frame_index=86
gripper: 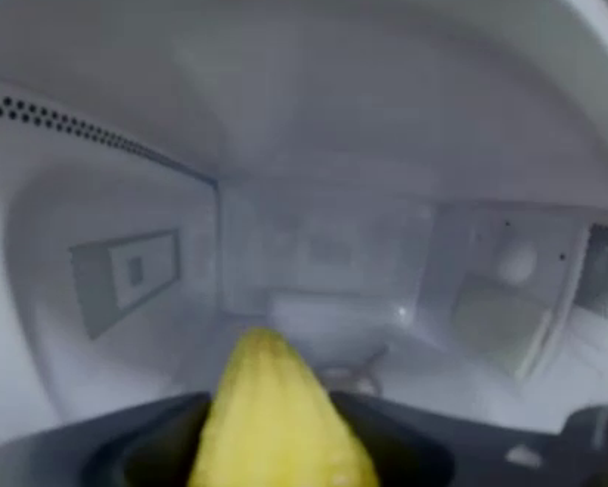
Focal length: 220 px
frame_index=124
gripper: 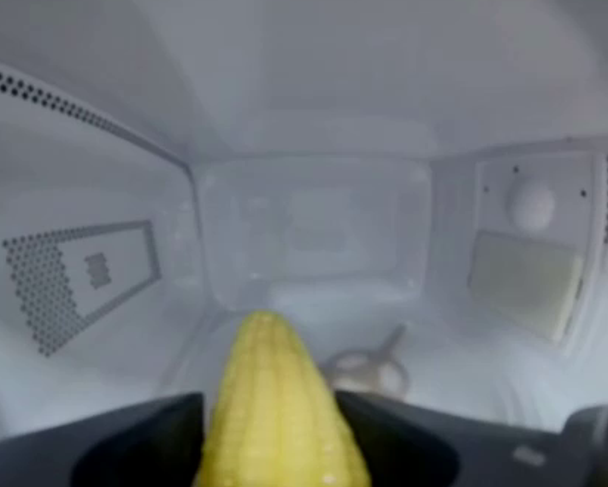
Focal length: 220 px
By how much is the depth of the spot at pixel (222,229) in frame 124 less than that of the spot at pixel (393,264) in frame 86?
0.061 m
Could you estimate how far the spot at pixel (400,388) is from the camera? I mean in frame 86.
About 0.162 m
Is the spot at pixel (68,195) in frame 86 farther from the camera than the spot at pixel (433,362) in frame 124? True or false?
False
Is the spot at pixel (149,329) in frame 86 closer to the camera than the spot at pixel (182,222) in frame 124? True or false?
True
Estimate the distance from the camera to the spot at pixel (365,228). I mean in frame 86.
About 0.280 m
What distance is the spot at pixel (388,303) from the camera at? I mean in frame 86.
About 0.299 m
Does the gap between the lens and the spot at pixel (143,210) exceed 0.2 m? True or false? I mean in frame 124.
False
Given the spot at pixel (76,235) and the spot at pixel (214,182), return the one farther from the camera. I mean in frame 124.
The spot at pixel (214,182)
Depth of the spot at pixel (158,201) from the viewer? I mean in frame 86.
About 0.155 m
